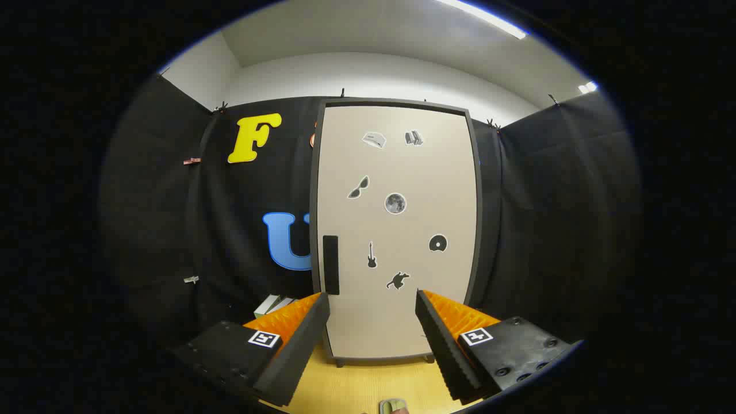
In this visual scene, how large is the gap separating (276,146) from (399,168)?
2.273 ft

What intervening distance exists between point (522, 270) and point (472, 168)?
87.9cm

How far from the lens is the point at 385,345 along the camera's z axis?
15.56 inches

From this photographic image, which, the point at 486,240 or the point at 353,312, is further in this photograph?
the point at 486,240

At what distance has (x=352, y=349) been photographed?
1.283 ft

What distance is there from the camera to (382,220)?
0.388 meters

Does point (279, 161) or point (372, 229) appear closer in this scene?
point (372, 229)

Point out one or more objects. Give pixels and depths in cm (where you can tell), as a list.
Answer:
- shut cabinet door [396, 230]: 39.0 cm
- desk [356, 385]

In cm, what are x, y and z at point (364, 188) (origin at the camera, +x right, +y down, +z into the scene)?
(-1.6, -6.2, 38.5)

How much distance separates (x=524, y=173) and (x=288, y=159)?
4.192 feet

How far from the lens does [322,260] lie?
0.382 meters

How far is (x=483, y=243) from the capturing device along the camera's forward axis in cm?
104.0

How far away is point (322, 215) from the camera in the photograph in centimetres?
38.0

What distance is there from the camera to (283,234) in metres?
0.780

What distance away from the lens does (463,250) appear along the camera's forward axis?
0.399m

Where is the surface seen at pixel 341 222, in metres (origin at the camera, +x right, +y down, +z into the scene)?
(-0.063, 0.019, 0.382)

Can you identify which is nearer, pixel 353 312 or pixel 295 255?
pixel 353 312

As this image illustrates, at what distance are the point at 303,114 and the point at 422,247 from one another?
90.8 cm
